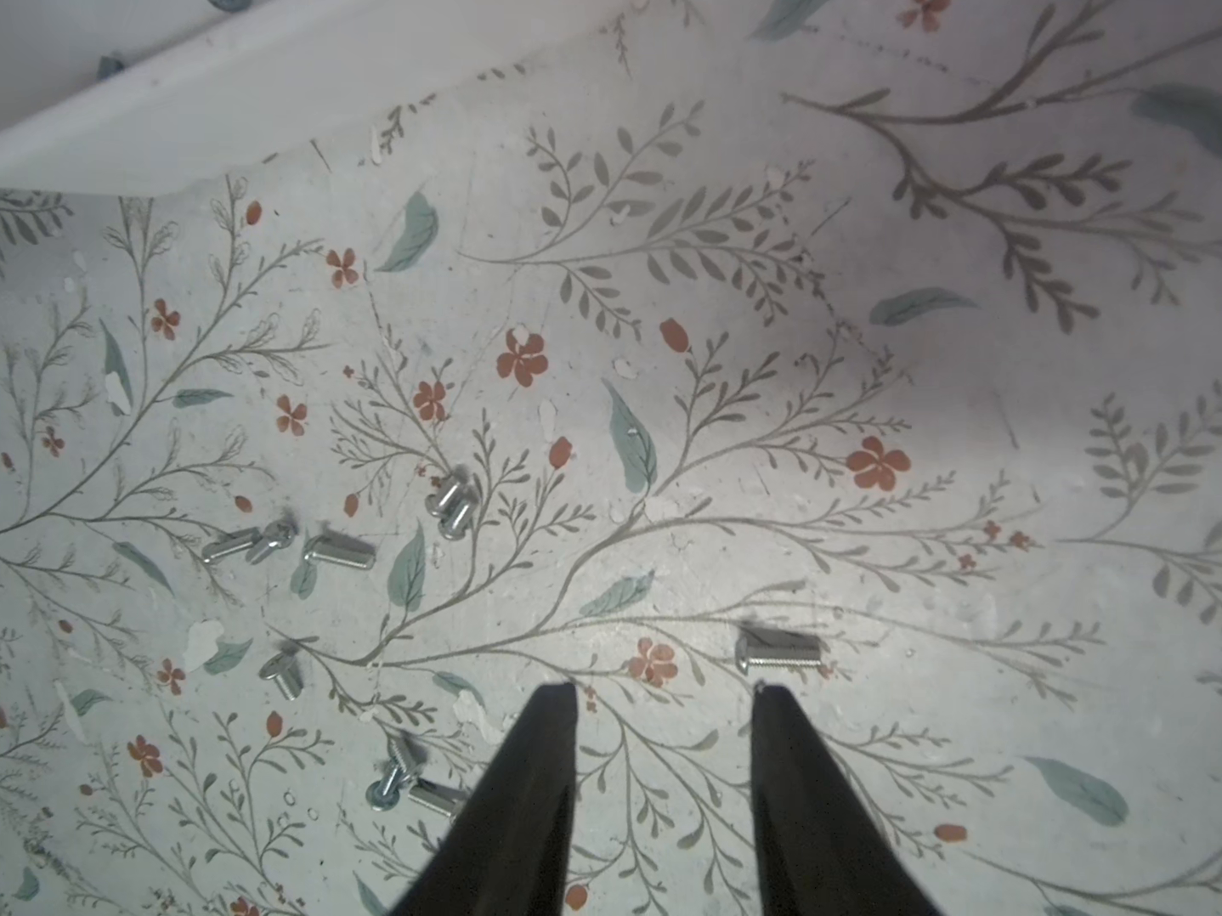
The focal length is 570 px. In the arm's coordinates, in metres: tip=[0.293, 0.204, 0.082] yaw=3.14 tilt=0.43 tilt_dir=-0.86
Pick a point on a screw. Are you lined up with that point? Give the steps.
Screw: at (760, 652)
Where the gripper would land: (737, 546)
Offset right in the image: about 0.008 m
Offset up in the image: about -0.027 m
Image right, in the arm's axes = (cos(yaw), sin(yaw)) = (cos(3.14), sin(3.14)) = (-1.000, 0.002)
Image up, in the arm's axes = (-sin(yaw), cos(yaw)) = (-0.002, -1.000)
Move = offset right * image right + offset up * image up = 0.008 * (-1.000, 0.002) + (-0.027) * (-0.002, -1.000) = (-0.008, 0.027) m
Goal = tip + move = (0.293, 0.204) + (-0.008, 0.027) = (0.285, 0.231) m
Length of the move = sqrt((-0.008)^2 + 0.027^2) = 0.028 m
Lined up (within 0.02 m)? 0.028 >= 0.02, so no
